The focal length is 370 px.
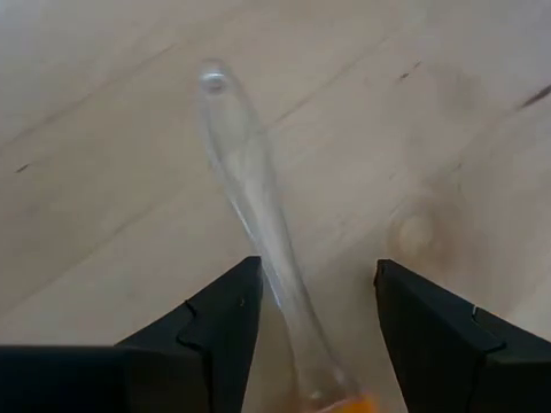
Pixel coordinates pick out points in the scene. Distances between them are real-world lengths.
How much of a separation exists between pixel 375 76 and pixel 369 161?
1.25 inches

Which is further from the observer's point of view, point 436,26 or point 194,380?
point 436,26

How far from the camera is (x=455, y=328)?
2.55 inches

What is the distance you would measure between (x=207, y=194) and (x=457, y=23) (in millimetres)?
110

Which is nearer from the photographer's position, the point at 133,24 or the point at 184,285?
the point at 184,285

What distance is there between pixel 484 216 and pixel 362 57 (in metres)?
0.066

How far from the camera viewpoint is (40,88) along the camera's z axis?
117 millimetres

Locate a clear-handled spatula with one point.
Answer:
(245, 172)

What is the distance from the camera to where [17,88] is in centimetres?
11.7

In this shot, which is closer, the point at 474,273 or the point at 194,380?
the point at 194,380

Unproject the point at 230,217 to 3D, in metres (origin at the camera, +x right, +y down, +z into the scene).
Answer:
(-0.013, 0.003, 0.109)

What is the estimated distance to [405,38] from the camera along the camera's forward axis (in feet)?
0.431

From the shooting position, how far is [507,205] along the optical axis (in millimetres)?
115

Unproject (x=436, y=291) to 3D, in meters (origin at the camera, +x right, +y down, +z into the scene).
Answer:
(0.036, 0.019, 0.081)

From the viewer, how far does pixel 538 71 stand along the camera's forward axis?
131 mm

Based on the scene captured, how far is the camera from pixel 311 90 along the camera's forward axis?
12.3 cm

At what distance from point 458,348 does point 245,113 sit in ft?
0.290

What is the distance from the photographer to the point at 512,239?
112 millimetres

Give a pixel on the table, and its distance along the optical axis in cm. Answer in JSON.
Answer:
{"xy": [509, 161], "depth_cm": 12.0}
